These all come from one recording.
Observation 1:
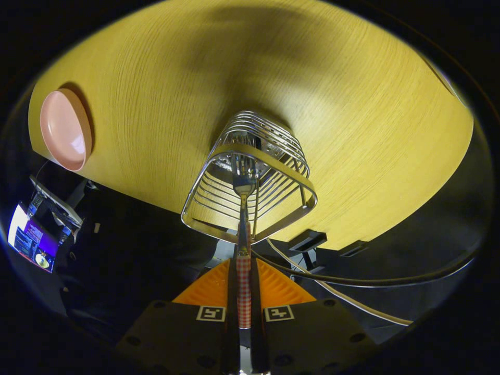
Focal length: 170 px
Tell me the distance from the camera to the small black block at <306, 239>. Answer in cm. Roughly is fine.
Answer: Around 31 centimeters
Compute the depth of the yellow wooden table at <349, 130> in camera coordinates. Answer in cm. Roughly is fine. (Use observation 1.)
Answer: Around 15 centimeters
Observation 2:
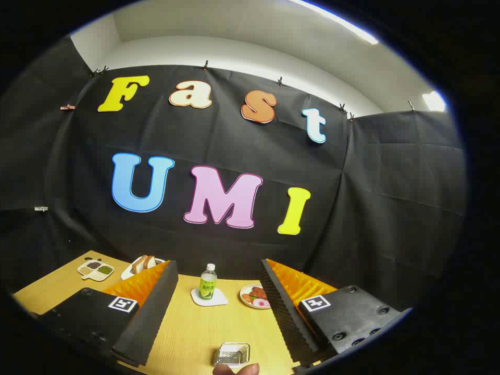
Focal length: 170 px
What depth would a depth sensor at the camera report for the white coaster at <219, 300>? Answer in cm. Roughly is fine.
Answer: Around 54 centimeters
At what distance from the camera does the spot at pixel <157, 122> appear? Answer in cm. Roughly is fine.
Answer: Around 67 centimeters
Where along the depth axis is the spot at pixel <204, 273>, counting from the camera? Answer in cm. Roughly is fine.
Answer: Around 54 centimeters
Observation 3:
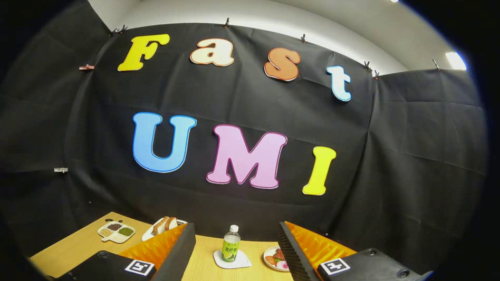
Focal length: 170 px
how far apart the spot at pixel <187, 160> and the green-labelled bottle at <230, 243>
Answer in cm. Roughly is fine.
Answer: Around 45 centimeters
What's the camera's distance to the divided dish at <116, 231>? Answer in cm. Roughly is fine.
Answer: Around 49 centimeters
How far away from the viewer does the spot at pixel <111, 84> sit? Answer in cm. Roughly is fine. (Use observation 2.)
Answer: Around 57 centimeters
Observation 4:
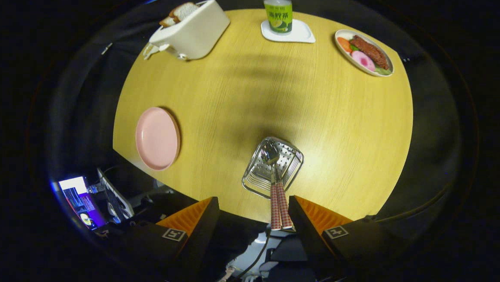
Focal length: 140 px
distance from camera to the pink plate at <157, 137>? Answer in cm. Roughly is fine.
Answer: Around 37 centimeters
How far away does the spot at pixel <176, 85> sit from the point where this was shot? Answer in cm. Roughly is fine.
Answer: Around 35 centimeters
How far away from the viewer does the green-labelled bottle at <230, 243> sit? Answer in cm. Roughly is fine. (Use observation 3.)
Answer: Around 50 centimeters
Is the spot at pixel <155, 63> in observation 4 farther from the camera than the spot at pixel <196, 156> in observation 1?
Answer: Yes
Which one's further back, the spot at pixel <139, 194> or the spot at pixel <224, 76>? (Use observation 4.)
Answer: The spot at pixel <139, 194>
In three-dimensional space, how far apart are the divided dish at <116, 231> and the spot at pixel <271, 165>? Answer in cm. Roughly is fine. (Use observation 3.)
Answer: Around 82 centimeters
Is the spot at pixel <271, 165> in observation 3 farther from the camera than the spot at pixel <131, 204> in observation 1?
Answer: Yes
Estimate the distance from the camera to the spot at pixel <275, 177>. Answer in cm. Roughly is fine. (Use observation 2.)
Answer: Around 84 centimeters
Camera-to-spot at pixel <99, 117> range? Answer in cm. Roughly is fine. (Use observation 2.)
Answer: Around 57 centimeters
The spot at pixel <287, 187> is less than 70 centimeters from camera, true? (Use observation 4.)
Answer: Yes
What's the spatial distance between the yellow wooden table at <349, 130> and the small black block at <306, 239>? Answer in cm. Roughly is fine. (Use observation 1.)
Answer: Around 24 centimeters
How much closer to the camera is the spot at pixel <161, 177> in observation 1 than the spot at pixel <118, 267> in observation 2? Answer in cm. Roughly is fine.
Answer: 33 centimeters
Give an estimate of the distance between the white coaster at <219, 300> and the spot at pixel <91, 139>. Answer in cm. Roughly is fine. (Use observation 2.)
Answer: Around 109 centimeters
